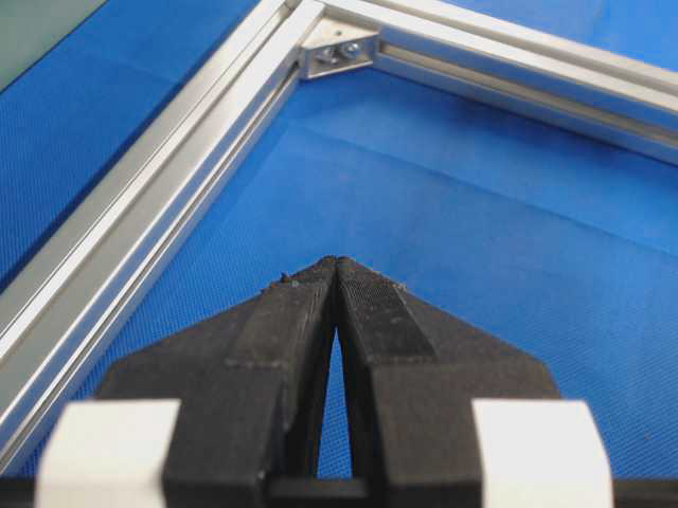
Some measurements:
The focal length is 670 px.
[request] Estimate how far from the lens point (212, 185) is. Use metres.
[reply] Estimated at 0.279 m.
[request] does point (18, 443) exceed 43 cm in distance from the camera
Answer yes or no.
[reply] No.
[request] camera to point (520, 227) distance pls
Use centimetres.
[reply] About 28.6 cm.
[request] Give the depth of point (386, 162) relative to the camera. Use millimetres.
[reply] Around 304 mm.
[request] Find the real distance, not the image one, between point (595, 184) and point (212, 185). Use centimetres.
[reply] Looks like 17.1 cm.
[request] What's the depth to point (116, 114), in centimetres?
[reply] 31.3 cm, roughly.
